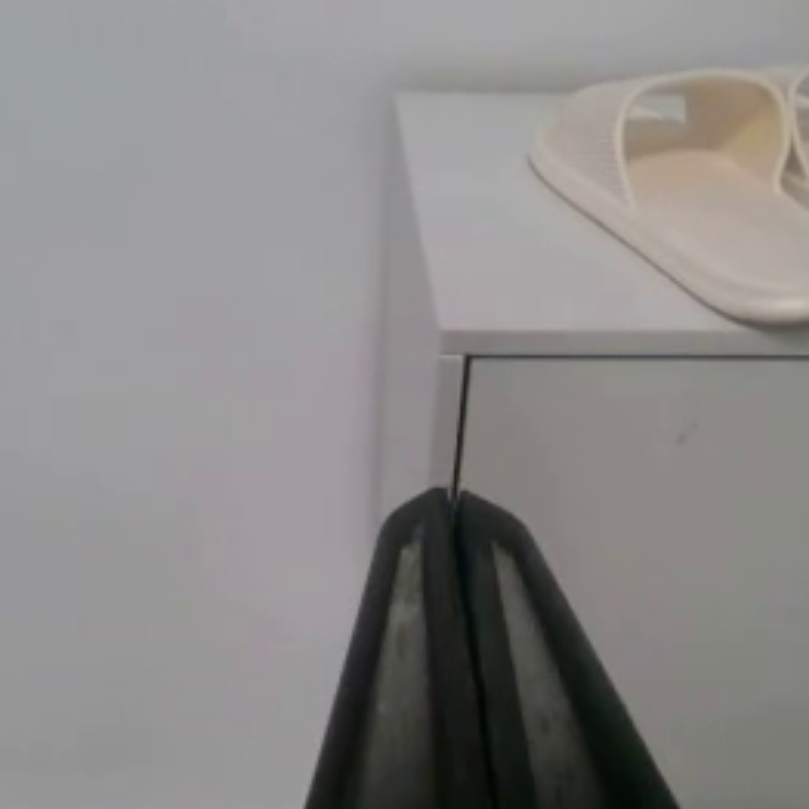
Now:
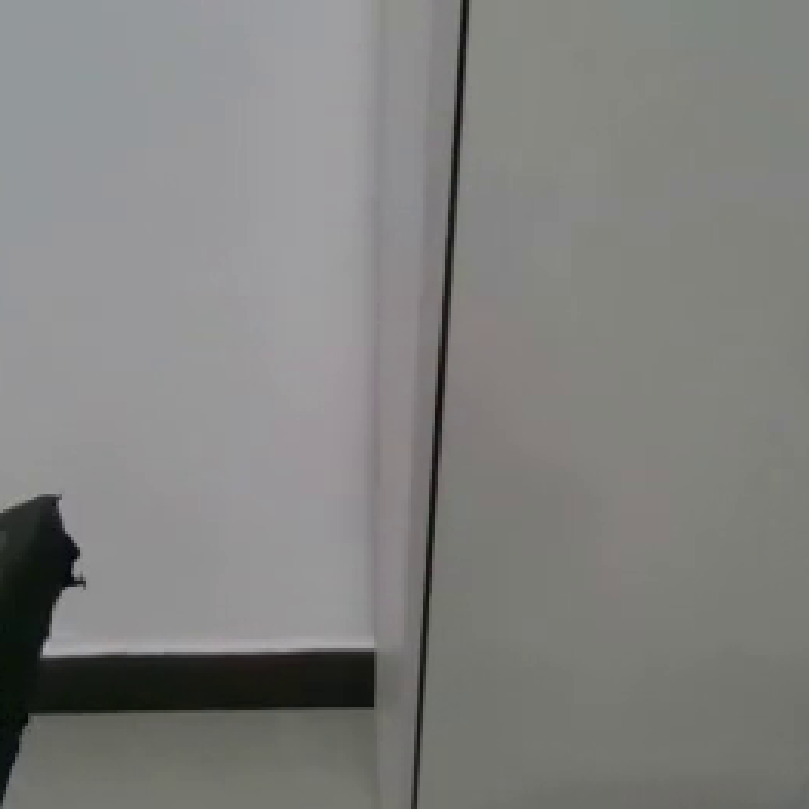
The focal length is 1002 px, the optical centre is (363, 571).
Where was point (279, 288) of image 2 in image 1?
[287, 558]
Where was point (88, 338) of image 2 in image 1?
[116, 593]
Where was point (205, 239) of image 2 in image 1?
[222, 522]
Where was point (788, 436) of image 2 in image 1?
[712, 805]
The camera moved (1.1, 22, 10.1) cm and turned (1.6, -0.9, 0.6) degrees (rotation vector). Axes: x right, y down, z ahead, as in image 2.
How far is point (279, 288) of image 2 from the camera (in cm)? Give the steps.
Match in image 1: (287, 558)
Lens distortion: small
With the camera's turn undone = (287, 558) rotated by (-1.6, 0.9, -0.6) degrees = (303, 587)
Parallax in y = 587 - 288 = 299 px
Pixels from centre = 587 - 571 = 16 px
Depth = (focal length · move down - pixels from centre · move ahead) / parallax = (1002 · 22 - 16 · 10.1) / 299 = (22044 - 161.6) / 299 = 21882.4 / 299 = 73.2 cm
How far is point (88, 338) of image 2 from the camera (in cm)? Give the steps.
Match in image 1: (116, 593)
Lens distortion: small
With the camera's turn undone = (116, 593) rotated by (-1.6, 0.9, -0.6) degrees = (133, 623)
Parallax in y = 623 - 338 = 285 px
Pixels from centre = 623 - 571 = 52 px
Depth = (focal length · move down - pixels from centre · move ahead) / parallax = (1002 · 22 - 52 · 10.1) / 285 = (22044 - 525.2) / 285 = 21518.8 / 285 = 75.5 cm
